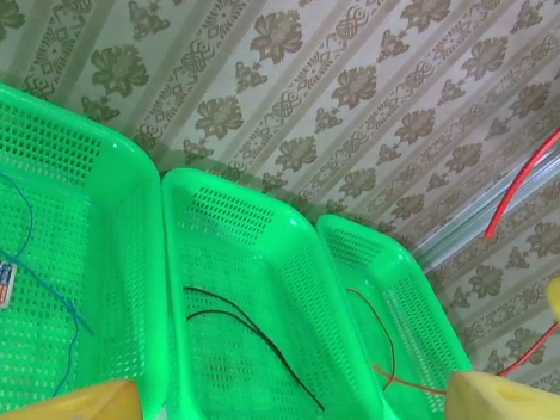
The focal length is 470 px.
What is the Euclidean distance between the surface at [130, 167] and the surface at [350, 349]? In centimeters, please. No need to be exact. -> Looks like 36 centimeters.
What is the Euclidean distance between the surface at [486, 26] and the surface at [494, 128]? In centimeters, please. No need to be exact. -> Looks like 20 centimeters.
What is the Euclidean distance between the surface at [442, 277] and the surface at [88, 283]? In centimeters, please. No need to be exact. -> Looks like 71 centimeters.
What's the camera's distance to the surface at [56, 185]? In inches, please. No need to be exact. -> Approximately 23 inches.
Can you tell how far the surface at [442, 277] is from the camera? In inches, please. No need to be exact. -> Somewhere near 38 inches.
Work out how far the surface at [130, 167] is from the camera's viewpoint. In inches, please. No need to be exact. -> Estimated at 23 inches.
